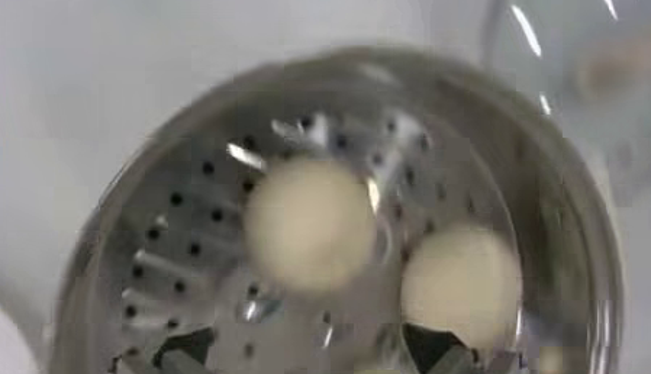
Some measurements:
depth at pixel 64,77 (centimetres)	37
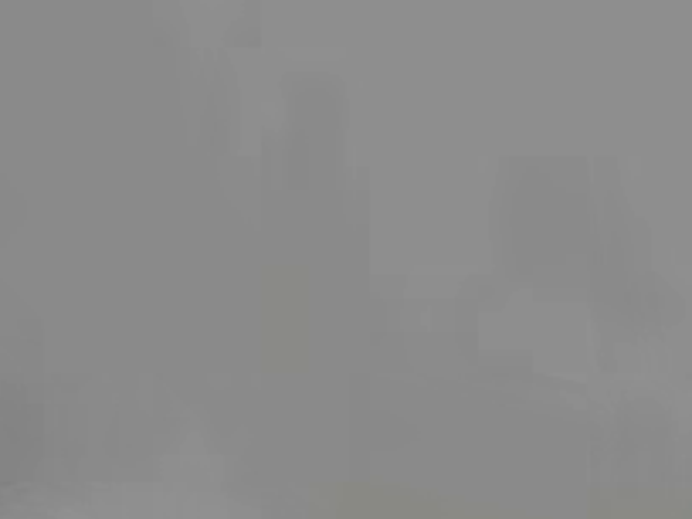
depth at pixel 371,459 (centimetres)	71
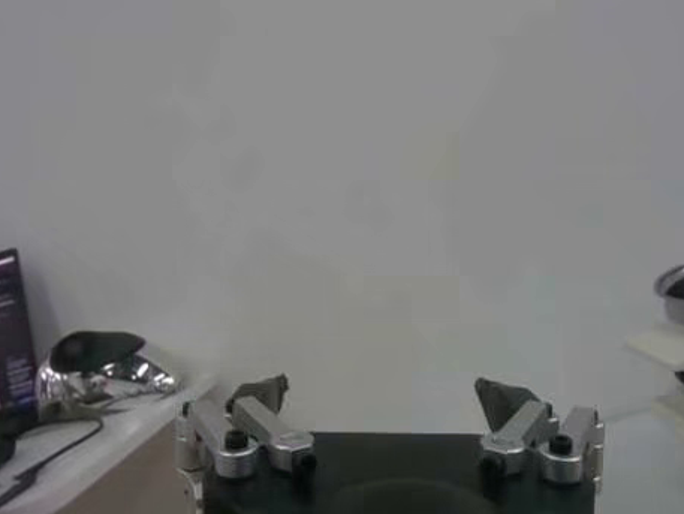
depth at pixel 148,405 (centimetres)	63
